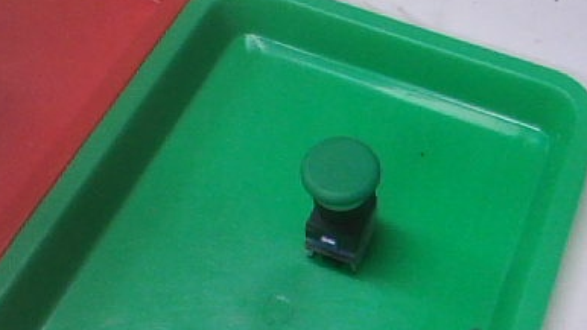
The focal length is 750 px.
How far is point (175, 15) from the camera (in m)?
0.453
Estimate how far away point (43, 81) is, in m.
0.457
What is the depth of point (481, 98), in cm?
46.1
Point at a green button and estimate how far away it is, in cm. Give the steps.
Pixel: (341, 168)
Endpoints: (301, 174), (379, 174)
Span in pixels = 379 − 301 = 78 px
Physical span ≈ 3.6 cm
Depth = focal length × physical span ÷ span in pixels = 750 × 3.6 ÷ 78 = 34.6 cm
